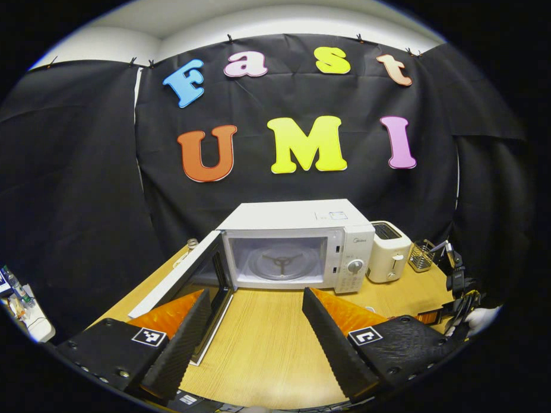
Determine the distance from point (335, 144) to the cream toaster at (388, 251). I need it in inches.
~22.3 inches
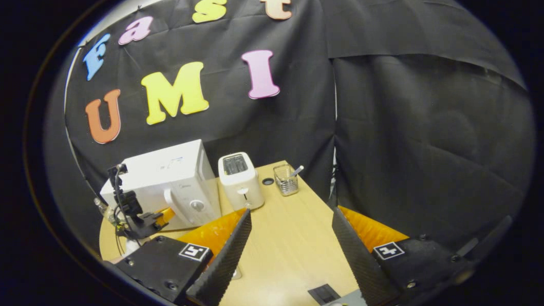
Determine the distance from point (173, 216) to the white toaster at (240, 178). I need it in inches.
~11.5 inches
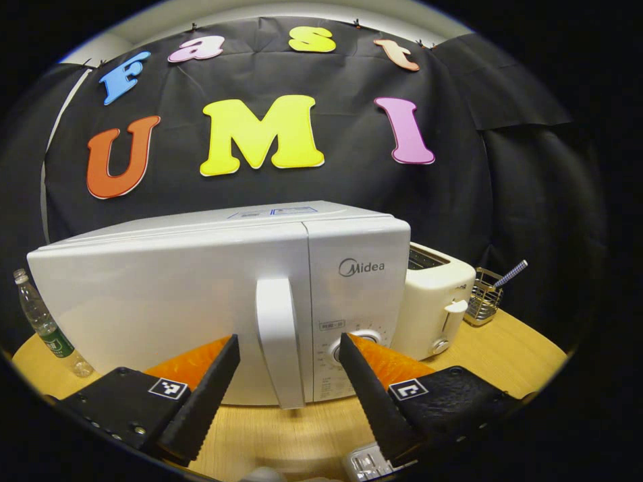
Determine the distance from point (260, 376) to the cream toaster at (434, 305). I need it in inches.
~7.4 inches
